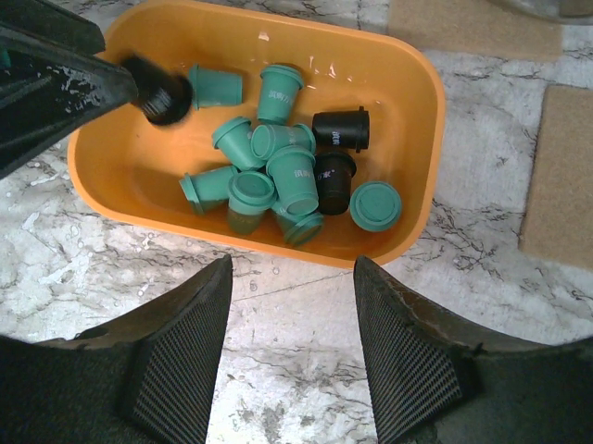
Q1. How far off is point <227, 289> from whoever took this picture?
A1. ~0.145 metres

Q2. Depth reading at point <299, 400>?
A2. ~0.282 metres

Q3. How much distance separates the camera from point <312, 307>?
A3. ~0.291 metres

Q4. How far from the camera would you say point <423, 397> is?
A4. ~0.068 metres

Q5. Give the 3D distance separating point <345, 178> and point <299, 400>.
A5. ~0.175 metres

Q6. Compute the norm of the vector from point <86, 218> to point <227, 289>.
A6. ~0.220 metres

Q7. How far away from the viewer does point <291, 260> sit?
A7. ~0.296 metres

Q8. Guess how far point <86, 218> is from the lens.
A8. ~0.303 metres

